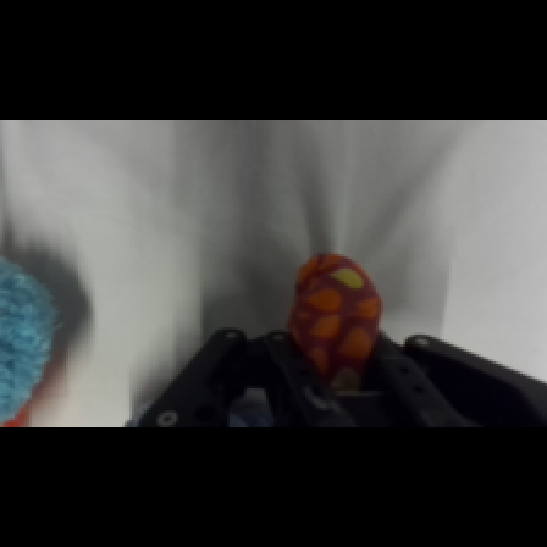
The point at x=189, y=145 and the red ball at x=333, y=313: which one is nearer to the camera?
The red ball at x=333, y=313.
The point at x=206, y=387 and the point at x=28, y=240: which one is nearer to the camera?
The point at x=206, y=387.
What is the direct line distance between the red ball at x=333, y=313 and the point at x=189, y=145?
4.2 inches.
